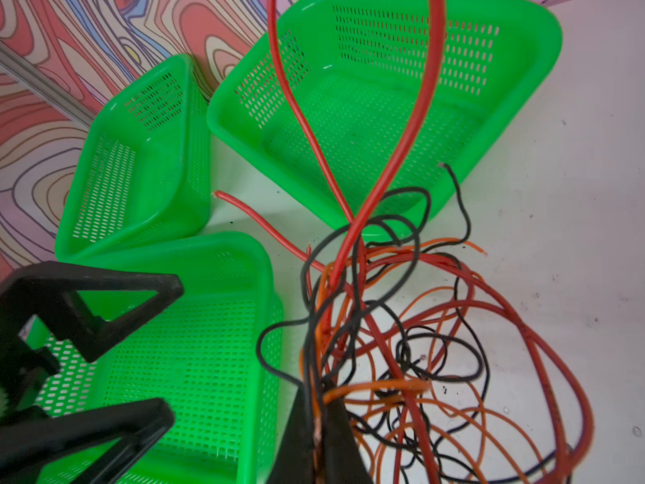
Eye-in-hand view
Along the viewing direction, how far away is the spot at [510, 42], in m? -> 0.270 meters
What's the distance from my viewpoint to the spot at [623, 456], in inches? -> 7.9 inches
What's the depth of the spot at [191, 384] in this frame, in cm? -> 34.1 centimeters
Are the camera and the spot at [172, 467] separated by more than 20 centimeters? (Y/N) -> Y
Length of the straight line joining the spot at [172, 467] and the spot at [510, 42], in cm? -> 55.4 centimeters
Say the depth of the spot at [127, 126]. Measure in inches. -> 23.0 inches
